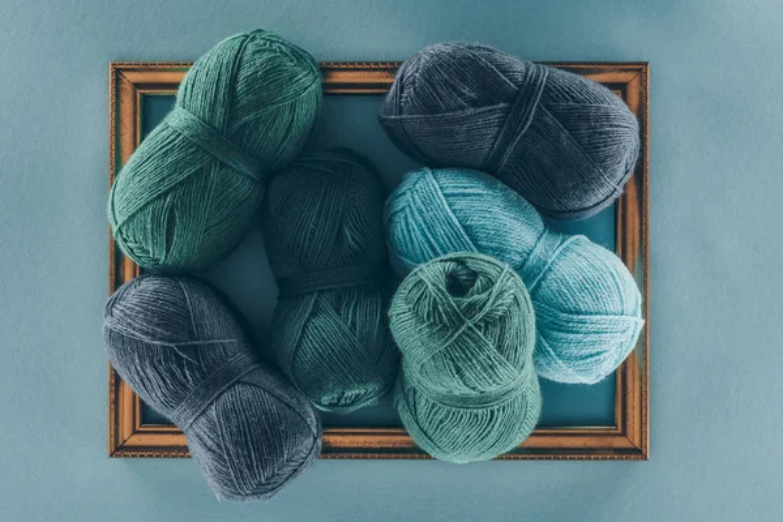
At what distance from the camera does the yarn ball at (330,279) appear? Looks like 0.592 m.
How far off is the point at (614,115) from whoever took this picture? It's about 0.577 m away.
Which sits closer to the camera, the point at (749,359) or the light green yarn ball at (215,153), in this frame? Looks like the light green yarn ball at (215,153).
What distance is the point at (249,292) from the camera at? I'd estimate 0.647 m.
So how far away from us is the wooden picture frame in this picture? Its depth is about 0.650 m.
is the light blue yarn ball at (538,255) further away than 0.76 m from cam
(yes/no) No
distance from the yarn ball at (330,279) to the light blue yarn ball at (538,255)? ~0.116 m
